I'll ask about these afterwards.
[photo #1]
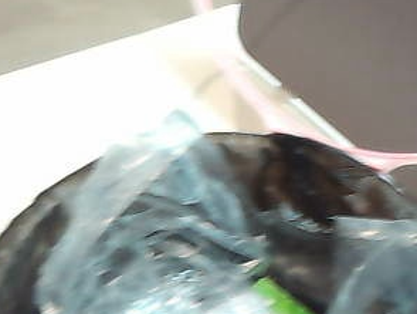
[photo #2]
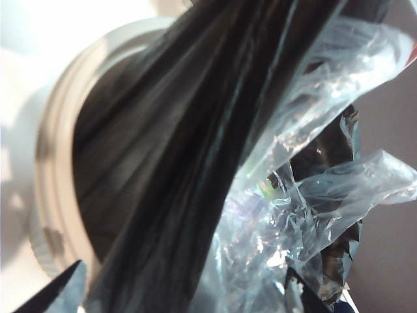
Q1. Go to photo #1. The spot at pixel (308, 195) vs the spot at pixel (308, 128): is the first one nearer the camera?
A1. yep

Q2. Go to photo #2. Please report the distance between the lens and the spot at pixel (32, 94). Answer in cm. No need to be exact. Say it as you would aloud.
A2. thirty-nine centimetres

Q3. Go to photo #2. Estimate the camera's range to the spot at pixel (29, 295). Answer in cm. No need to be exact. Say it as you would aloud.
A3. thirty-two centimetres

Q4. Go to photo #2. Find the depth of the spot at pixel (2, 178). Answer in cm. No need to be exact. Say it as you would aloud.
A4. thirty-four centimetres

